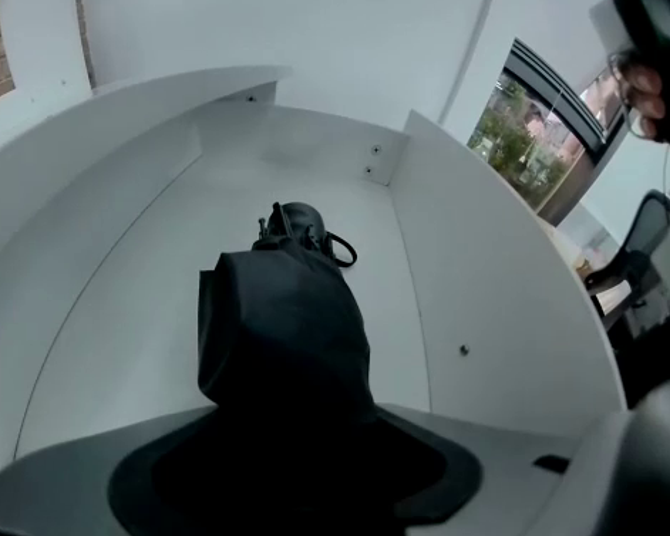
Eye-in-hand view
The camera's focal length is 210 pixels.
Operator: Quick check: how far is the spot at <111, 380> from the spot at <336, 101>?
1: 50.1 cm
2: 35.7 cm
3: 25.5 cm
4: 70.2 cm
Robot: 4
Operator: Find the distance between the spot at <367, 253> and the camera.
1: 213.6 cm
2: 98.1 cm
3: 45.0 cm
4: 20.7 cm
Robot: 4
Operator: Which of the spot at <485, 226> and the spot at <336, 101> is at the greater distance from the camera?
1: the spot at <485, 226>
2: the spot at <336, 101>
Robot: 2
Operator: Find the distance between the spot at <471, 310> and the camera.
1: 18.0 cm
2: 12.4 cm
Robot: 2
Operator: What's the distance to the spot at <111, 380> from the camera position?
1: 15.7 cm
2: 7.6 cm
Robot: 2
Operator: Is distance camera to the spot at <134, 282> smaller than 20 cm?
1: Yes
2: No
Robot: 1
